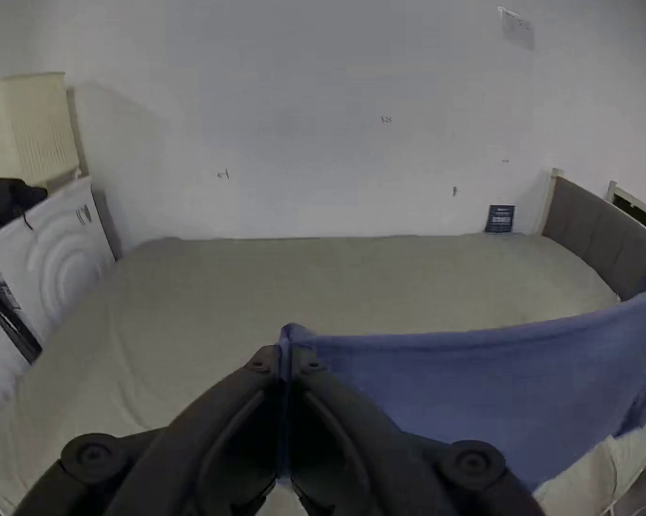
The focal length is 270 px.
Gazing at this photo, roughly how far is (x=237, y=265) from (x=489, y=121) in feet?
3.88

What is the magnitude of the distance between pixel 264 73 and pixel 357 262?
755 mm

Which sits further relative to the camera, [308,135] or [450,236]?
[450,236]

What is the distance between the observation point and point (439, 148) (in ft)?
3.18

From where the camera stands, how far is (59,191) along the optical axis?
2.066 ft

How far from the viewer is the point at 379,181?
1.03m

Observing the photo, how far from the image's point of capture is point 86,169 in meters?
0.87

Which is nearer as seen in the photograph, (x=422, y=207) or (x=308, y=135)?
(x=308, y=135)

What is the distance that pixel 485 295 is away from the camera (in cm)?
75.8

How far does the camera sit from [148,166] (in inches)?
36.09

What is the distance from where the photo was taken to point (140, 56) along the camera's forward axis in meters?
0.67

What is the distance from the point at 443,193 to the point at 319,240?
0.57m

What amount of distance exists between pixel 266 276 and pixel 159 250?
20.23 inches

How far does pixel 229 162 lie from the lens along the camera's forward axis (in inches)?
37.32

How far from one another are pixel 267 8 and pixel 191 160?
2.174 feet

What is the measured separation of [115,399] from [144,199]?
0.89 meters

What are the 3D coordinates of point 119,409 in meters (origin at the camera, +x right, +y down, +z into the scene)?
(-0.413, 0.338, 0.397)

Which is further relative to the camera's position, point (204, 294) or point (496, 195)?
point (496, 195)

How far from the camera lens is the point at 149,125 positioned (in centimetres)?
82.7

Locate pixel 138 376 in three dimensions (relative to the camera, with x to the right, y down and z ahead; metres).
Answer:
(-0.410, 0.285, 0.478)

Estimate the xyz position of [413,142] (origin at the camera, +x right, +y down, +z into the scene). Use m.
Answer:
(0.368, -0.443, 0.956)
